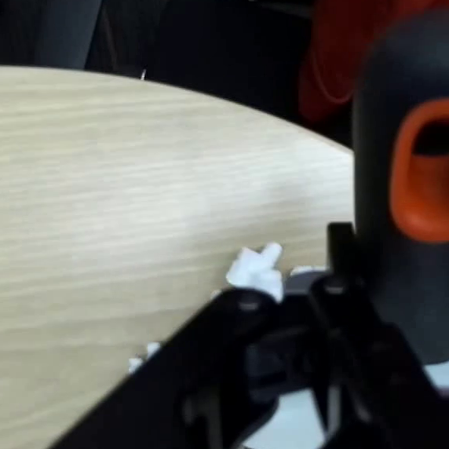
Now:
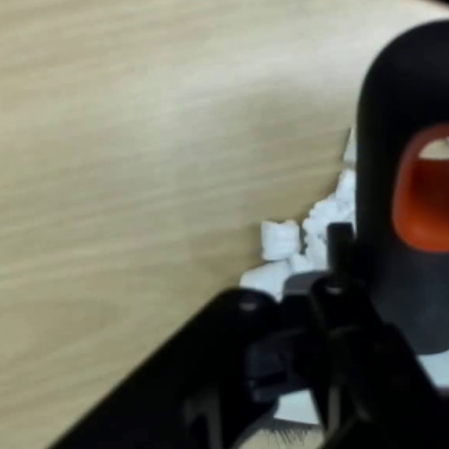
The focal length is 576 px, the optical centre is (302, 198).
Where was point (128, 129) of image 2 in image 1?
[7, 217]
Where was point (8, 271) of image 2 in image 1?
out of view
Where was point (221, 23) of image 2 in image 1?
[110, 129]
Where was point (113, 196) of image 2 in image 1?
out of view
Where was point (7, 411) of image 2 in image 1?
out of view
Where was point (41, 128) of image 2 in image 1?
out of view
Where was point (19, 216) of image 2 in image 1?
out of view
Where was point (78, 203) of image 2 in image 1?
out of view
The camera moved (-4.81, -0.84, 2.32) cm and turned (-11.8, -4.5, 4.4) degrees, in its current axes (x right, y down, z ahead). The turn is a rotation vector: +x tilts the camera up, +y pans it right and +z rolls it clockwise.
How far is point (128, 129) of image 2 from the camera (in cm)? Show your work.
In image 1: (7, 217)
Lens distortion: small
With the camera's turn undone = (7, 217) rotated by (11.8, 4.5, -4.4) degrees = (57, 119)
Shift in x = 57 − 128 = -71 px
Pixels from centre = 57 − 302 = -245 px
Depth = (focal length × move right − pixels from centre × move ahead) / shift = (576 × (-4.81) − (-245) × 2.32) / (-71) = (-2770.56 − (-568.4)) / (-71) = -2202.16 / (-71) = 31.0 cm
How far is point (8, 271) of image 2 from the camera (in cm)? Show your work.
In image 1: out of view, so can't triangulate
Estimated depth ≈ 32.0 cm
